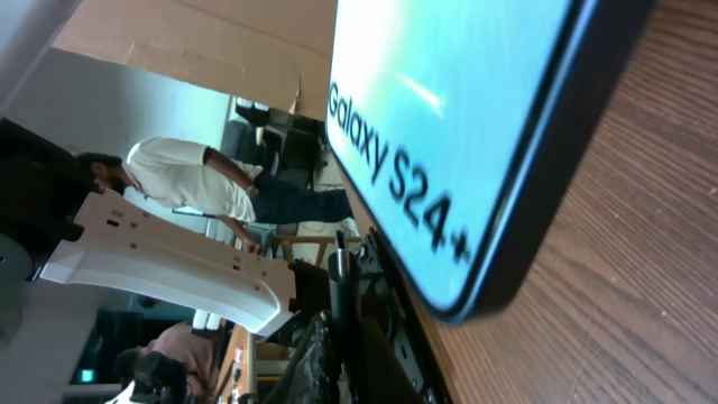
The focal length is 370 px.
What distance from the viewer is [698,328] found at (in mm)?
191

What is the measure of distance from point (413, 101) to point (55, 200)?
0.295m

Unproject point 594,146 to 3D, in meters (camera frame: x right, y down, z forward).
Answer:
(0.170, -0.039, 0.257)

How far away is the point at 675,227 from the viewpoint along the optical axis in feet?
0.676

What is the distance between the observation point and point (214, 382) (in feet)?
6.549

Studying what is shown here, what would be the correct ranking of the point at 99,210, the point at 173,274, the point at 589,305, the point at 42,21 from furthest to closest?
the point at 173,274
the point at 99,210
the point at 589,305
the point at 42,21

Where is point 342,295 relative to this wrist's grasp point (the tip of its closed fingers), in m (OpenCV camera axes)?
(-0.003, -0.012, -0.007)

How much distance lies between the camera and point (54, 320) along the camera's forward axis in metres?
3.359

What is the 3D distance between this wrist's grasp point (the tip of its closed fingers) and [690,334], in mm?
208

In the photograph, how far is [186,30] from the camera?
700 millimetres

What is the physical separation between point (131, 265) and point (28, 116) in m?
3.889

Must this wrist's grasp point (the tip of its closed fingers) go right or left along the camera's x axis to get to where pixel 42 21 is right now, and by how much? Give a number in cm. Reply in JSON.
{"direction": "left", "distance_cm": 15.4}

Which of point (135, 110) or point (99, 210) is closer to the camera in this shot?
point (99, 210)

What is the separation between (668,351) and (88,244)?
37.3 cm

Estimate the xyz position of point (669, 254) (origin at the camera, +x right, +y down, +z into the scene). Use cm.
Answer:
(18.0, 3.1, 20.7)

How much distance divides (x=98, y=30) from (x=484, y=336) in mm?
813

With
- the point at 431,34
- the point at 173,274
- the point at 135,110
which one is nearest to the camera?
the point at 431,34

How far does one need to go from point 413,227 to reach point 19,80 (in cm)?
23.9

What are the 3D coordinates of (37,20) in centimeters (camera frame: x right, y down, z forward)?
(-15.4, -8.7, 17.5)

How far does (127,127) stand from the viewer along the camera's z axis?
3.260 m

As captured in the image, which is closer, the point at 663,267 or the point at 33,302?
the point at 663,267

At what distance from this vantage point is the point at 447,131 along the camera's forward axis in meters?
0.046

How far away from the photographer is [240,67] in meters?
0.758

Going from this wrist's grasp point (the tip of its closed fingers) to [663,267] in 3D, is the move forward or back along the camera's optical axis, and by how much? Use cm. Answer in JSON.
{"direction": "forward", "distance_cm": 11.4}

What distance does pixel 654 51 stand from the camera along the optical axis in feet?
0.753

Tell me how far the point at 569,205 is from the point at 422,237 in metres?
0.263

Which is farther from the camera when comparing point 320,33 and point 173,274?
point 320,33
